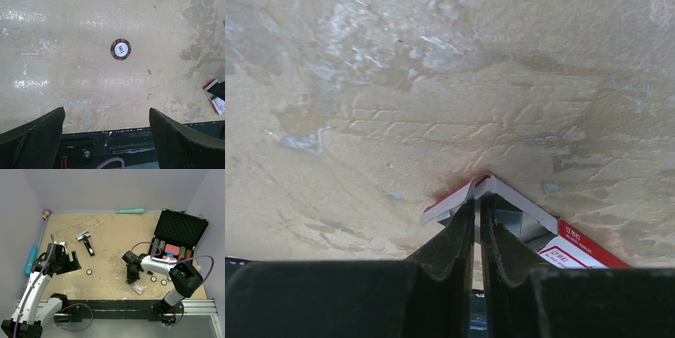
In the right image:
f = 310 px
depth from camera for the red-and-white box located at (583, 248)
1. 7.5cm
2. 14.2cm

2

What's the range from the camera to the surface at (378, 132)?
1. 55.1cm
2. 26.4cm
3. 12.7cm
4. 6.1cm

3

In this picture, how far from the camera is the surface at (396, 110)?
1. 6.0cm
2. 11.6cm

2

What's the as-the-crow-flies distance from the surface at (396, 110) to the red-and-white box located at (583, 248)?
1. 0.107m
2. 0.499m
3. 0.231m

1

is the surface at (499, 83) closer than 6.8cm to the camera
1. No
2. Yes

1

